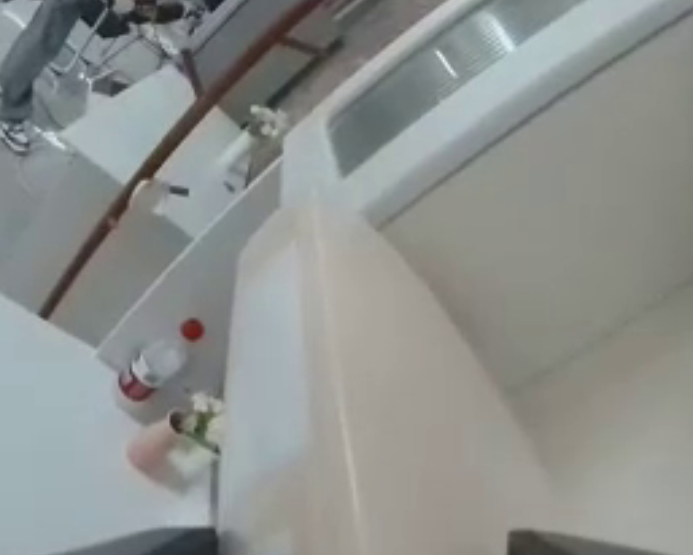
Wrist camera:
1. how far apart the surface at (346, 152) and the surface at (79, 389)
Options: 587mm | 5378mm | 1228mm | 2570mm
587mm
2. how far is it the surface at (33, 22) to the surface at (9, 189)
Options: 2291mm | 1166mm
1166mm
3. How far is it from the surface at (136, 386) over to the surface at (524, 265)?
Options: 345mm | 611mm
611mm
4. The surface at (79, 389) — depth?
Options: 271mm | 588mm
588mm
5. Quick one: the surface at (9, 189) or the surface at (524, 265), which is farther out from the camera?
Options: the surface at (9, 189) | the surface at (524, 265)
the surface at (9, 189)
